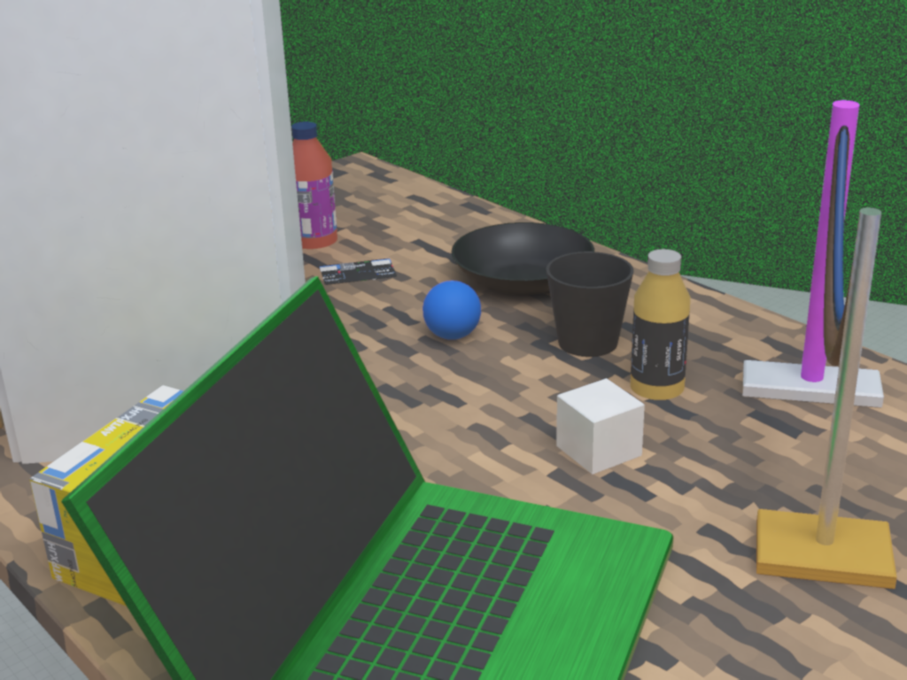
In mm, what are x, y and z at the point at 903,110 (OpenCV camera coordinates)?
(1134, -580, 3129)

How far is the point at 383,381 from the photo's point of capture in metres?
1.245

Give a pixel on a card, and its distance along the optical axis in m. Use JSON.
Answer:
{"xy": [357, 271], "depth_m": 1.477}

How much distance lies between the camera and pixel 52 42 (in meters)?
0.958

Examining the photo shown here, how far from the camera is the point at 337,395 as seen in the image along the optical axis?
3.251ft

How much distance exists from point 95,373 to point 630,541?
487 millimetres

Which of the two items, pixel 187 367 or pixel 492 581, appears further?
pixel 187 367

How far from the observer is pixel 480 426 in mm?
1164

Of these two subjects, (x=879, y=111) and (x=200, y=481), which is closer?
(x=200, y=481)

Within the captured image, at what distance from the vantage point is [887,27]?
305.5cm

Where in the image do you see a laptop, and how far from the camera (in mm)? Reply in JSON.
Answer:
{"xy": [345, 536], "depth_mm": 955}

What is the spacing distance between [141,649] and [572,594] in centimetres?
32.0

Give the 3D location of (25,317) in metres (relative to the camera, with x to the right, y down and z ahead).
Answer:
(-0.367, -0.019, 1.062)

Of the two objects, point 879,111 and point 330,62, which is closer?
point 879,111

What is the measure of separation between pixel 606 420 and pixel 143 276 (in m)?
0.415

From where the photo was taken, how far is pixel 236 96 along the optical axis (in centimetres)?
99.1

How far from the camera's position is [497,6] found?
3408 mm

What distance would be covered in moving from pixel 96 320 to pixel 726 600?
1.881 ft

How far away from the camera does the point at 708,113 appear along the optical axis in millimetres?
3321
